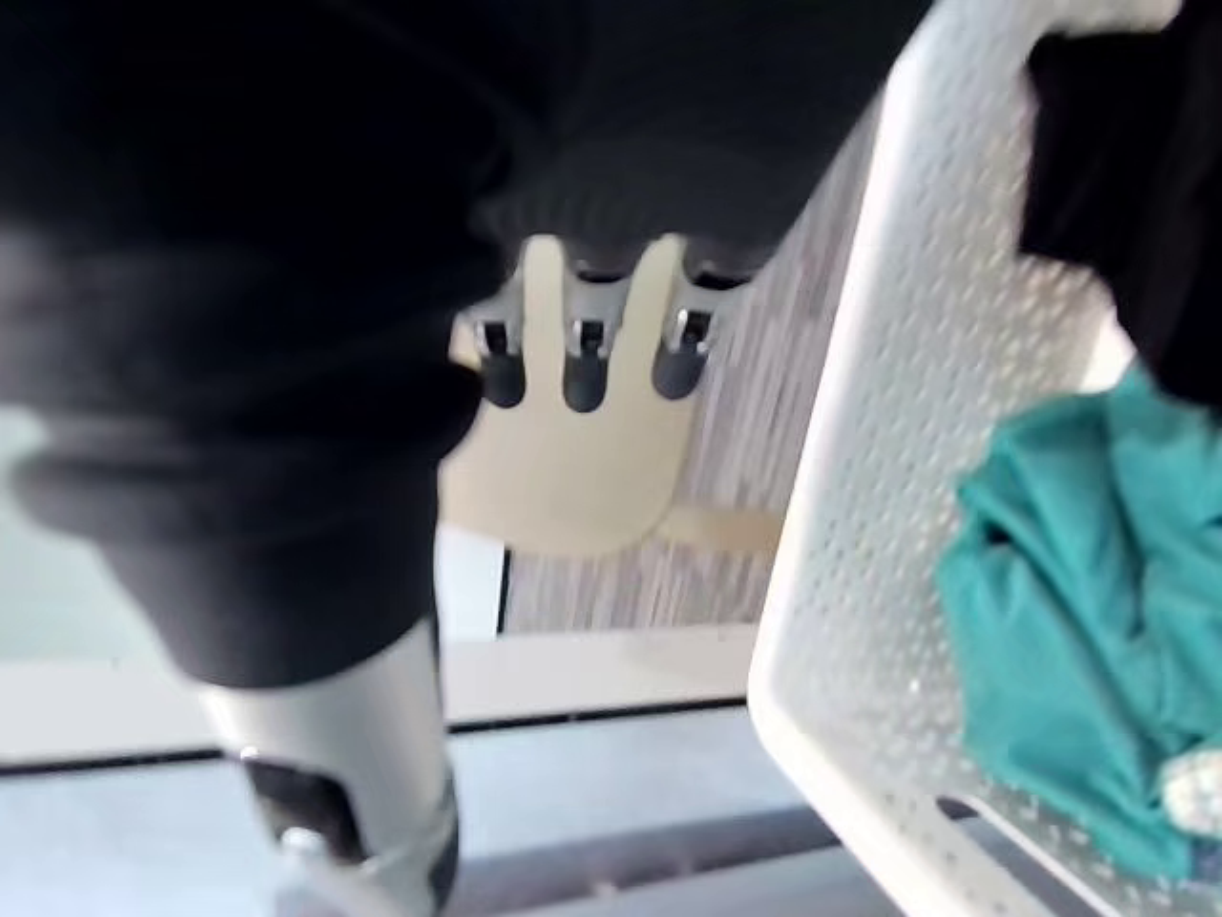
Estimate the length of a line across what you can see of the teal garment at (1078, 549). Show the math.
True size ~ 18.4 cm
Opposite edges: (1078, 396), (1078, 818)
Apparent size = 818 - 396 = 422 px
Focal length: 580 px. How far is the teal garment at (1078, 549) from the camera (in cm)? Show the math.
Distance = focal length * true size / apparent size = 580 * 18.4 / 422 = 25.3 cm
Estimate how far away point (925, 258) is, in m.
0.26
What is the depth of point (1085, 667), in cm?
23.8
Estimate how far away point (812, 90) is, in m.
0.06
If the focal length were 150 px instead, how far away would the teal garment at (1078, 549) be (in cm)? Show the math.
Distance = focal length * true size / apparent size = 150 * 18.4 / 422 = 6.5 cm
